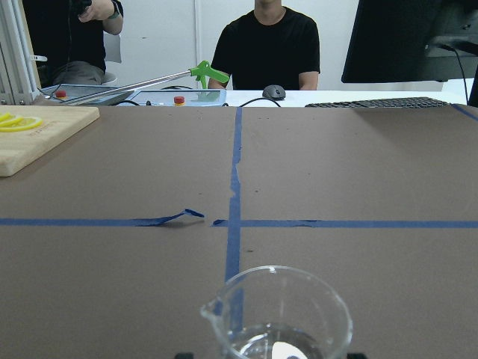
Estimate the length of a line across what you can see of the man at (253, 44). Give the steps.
Physical size ≈ 46.1 cm
Opposite edges: (217, 44), (319, 44)
Size in the image = 319 − 217 = 102 px
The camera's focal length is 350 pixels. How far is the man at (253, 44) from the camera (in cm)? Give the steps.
Distance = focal length × physical size / size in the image = 350 × 46.1 / 102 = 158.2 cm
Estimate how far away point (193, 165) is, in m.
0.40
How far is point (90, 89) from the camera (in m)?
1.15
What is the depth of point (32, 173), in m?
0.37
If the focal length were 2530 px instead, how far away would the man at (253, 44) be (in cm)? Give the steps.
Distance = focal length × physical size / size in the image = 2530 × 46.1 / 102 = 1143.5 cm
